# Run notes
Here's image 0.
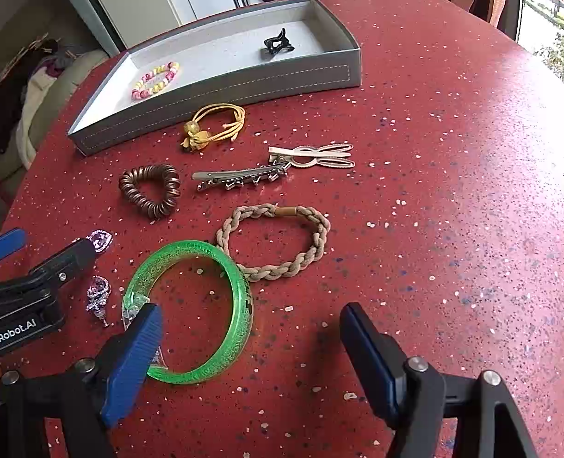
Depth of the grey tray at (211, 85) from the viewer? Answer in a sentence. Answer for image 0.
The photo places the grey tray at (211, 85) at a depth of 0.202m.
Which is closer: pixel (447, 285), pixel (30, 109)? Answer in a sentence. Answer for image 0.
Measured from the camera, the closer of pixel (447, 285) and pixel (30, 109) is pixel (447, 285).
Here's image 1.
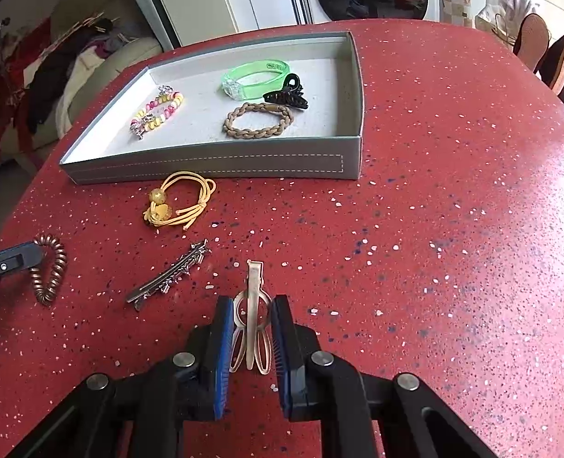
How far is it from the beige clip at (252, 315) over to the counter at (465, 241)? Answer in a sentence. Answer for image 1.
Between the beige clip at (252, 315) and the counter at (465, 241), the distance is 0.130m.
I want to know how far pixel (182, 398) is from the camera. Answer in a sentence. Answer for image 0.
The camera depth at pixel (182, 398) is 0.118m.
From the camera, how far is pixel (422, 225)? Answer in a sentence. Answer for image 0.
Pixel (422, 225) sits 0.143m from the camera.
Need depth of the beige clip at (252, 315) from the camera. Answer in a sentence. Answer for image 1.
Along the camera's viewing axis, the beige clip at (252, 315) is 0.116m out.
